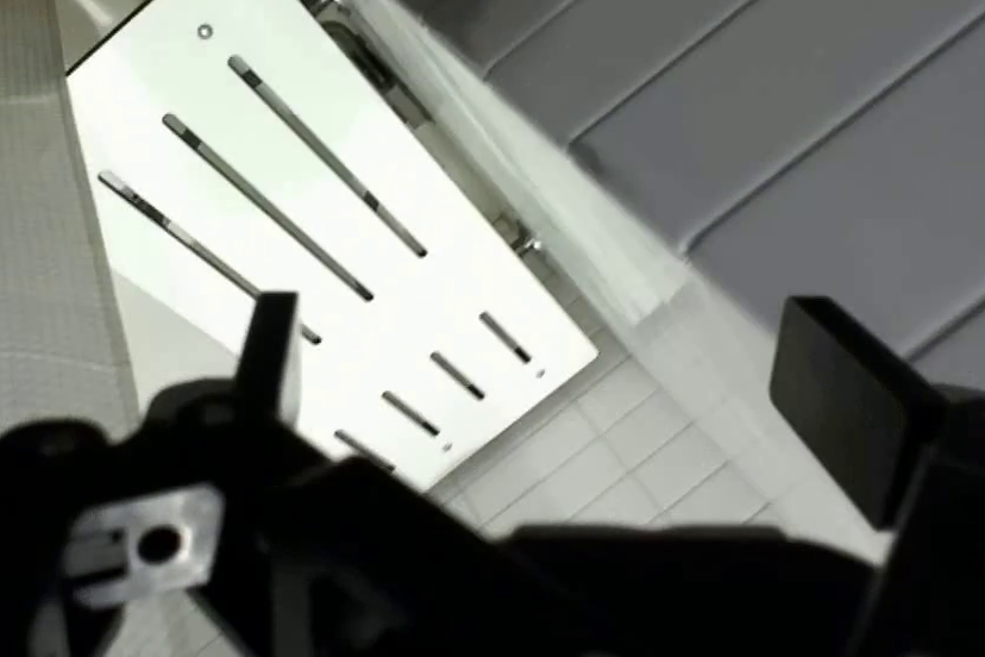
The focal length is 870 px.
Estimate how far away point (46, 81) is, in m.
0.795
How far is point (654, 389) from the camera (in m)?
1.323
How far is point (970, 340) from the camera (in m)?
0.241
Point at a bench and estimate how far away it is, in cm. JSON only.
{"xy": [331, 210], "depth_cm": 102.6}
